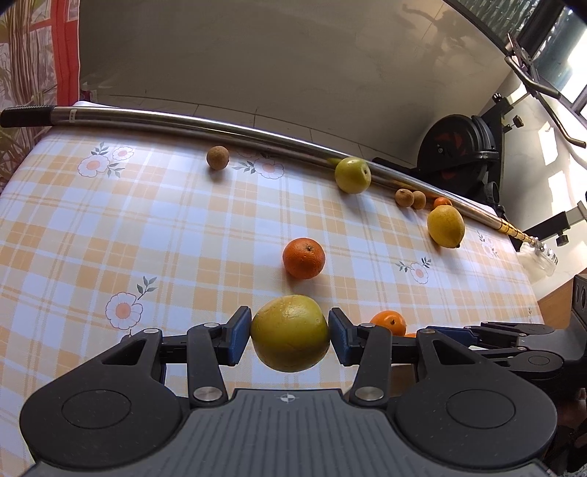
Going straight from the metal pole at pixel [220, 128] to the exercise bike at pixel [458, 146] covers 120.4 cm.
Going straight from the yellow-green citrus fruit at pixel [290, 334] to the surface at [410, 75] covers 144.3 cm.
When the exercise bike at pixel [458, 146] and the surface at [202, 458] are compared by distance to the camera, the closer is the surface at [202, 458].
Of the surface at [331, 32] and the surface at [354, 348], the one farther from the camera is the surface at [331, 32].
